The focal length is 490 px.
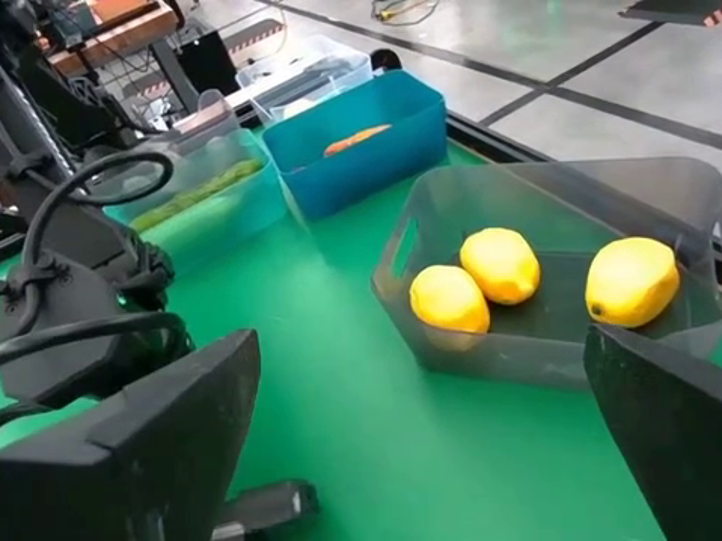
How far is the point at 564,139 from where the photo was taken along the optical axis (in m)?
2.120

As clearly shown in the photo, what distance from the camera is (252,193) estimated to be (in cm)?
53.5

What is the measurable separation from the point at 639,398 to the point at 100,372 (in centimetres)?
22.7

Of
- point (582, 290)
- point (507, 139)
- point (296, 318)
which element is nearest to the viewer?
point (582, 290)

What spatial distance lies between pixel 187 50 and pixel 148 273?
8.904 ft

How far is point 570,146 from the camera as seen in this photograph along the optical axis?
81.54 inches

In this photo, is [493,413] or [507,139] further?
[507,139]

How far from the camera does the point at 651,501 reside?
0.084 m

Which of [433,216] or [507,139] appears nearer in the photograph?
[433,216]

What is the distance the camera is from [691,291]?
0.312m

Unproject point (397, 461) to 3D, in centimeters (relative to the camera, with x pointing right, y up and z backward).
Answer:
(2.3, -12.4, -31.6)

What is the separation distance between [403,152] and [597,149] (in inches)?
70.22

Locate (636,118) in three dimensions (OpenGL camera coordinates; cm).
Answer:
(118.5, 65.3, -208.0)

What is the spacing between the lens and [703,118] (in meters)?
1.955

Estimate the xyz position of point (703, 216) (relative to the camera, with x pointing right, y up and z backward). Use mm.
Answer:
(215, 34, -303)

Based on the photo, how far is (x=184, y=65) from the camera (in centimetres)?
265.1

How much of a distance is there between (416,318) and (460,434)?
0.263 ft

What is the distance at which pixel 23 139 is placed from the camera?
32.1 centimetres

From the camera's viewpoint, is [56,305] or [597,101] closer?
[56,305]

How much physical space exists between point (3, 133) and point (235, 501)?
271 mm

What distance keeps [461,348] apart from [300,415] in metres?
0.133

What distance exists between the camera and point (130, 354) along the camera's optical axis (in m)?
0.248

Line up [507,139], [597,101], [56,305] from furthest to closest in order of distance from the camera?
[597,101] > [507,139] > [56,305]
